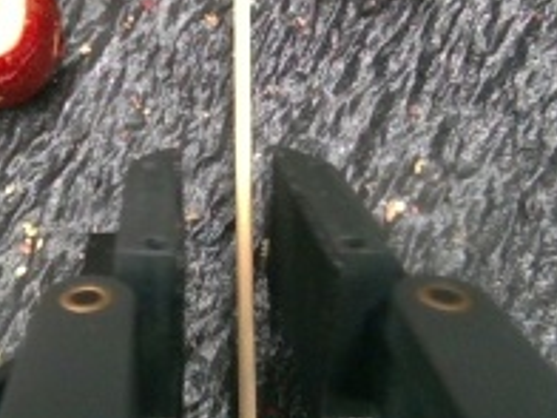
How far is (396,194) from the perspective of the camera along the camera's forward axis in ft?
0.392

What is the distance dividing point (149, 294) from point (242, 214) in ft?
0.134

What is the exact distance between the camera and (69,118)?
0.365 ft

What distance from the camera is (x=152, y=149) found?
0.114 metres

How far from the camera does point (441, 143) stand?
0.402 ft

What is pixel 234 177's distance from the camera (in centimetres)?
11.6

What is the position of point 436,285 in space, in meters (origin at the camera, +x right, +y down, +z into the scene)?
(0.017, 0.009, 0.076)

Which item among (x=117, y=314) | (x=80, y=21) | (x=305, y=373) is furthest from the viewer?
(x=80, y=21)

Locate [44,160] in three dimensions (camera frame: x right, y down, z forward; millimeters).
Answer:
(-43, -9, 109)

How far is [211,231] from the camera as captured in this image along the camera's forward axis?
10.9 centimetres

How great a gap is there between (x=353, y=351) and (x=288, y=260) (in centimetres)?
1.6

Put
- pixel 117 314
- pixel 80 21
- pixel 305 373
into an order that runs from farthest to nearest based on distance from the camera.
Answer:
pixel 80 21 > pixel 305 373 > pixel 117 314

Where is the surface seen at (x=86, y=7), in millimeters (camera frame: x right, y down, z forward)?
(-38, -40, 115)

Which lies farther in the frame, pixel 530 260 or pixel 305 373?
pixel 530 260

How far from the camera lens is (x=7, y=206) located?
0.105 metres

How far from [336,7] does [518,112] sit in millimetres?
39

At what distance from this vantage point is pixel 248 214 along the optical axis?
112mm

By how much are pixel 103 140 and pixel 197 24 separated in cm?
3.0

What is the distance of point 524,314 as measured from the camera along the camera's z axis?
4.50 inches

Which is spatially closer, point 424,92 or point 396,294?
point 396,294

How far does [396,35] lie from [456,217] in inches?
1.46

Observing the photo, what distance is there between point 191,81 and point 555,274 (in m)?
0.072
